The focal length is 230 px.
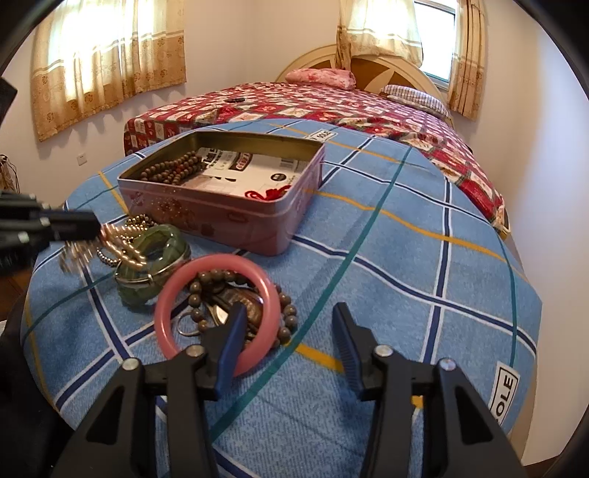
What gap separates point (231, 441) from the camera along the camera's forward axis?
0.074m

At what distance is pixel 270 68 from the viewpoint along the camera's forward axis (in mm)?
1986

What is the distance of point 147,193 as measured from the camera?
17.5cm

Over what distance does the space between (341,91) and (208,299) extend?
1869mm

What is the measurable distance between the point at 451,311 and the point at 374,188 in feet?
0.557

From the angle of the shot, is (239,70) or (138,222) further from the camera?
(239,70)

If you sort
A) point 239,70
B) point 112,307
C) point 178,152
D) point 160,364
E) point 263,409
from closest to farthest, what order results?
point 160,364
point 263,409
point 112,307
point 178,152
point 239,70

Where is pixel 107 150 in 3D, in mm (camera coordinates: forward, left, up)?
(1327, 1546, 863)

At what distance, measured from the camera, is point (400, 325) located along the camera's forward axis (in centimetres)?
12.3

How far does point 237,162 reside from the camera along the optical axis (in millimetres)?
282

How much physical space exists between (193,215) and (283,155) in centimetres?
15.2

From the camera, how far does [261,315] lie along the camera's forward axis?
119 millimetres

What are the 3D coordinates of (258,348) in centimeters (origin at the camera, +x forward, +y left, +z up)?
(10.5, 1.5, -4.9)

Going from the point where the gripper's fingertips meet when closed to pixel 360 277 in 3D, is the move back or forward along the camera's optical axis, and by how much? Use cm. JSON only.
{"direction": "forward", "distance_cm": 2.2}

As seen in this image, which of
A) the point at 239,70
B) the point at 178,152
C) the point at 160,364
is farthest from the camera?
the point at 239,70

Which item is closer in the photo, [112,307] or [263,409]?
[263,409]

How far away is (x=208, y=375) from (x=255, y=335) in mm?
52

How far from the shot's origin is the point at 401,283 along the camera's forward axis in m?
0.148

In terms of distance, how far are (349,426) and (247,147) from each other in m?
0.306

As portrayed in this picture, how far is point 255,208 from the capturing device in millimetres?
146

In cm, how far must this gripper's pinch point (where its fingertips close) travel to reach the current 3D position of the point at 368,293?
5.5

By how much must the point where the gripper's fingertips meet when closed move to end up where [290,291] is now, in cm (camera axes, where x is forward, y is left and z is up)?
(1.9, -0.1, 1.0)

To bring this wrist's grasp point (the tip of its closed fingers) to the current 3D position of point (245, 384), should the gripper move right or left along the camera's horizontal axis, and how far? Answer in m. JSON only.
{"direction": "left", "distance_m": 0.022}

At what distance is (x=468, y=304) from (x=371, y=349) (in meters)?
0.116

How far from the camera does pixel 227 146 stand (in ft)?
0.930

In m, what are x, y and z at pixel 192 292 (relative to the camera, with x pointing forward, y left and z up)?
(0.125, 0.057, -0.025)

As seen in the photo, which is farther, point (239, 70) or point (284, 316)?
point (239, 70)
